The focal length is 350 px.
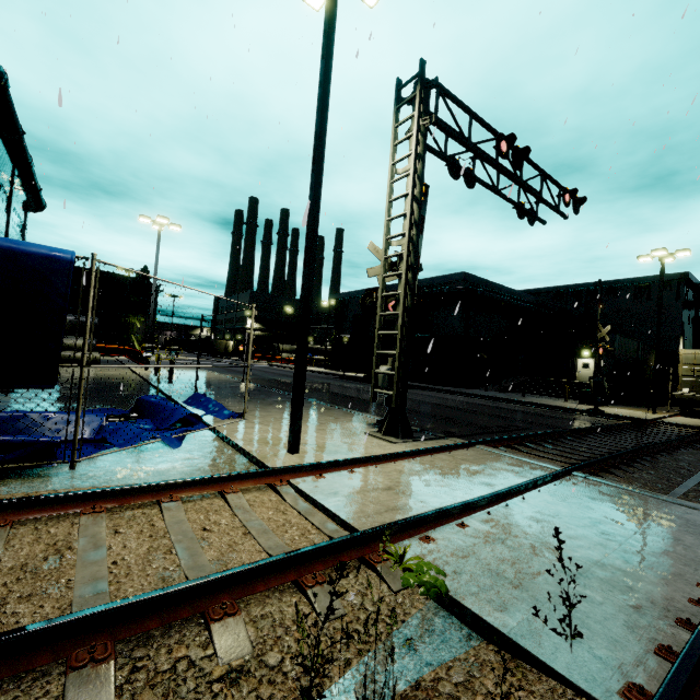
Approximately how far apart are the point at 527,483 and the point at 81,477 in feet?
21.7

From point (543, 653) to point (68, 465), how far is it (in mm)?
6430

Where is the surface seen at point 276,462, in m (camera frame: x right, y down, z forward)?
(-1.25, 1.91, 5.95)

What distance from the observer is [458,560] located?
338 cm

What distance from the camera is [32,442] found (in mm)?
5152

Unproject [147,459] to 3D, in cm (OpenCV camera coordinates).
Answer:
(-346, 187, 596)

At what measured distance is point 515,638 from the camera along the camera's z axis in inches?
96.4

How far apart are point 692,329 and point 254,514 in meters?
66.7

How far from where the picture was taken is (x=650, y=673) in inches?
88.5

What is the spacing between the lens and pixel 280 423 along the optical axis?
9.20 m

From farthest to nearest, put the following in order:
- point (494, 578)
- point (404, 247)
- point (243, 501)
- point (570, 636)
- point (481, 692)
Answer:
1. point (404, 247)
2. point (243, 501)
3. point (494, 578)
4. point (570, 636)
5. point (481, 692)

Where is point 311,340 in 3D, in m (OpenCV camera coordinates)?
(-8.06, -1.93, 72.69)

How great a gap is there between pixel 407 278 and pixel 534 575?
6.18m

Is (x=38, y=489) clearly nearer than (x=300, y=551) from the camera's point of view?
No

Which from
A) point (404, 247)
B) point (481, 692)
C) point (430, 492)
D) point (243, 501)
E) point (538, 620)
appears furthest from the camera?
point (404, 247)

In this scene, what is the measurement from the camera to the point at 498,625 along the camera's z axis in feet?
8.41

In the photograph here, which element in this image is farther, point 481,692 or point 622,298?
point 622,298

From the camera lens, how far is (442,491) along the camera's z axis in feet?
17.0

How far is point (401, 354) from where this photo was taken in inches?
319

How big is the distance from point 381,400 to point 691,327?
54.8 metres

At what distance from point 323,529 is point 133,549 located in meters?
1.83

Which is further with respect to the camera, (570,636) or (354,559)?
(354,559)

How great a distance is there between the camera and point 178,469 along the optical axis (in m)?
5.61
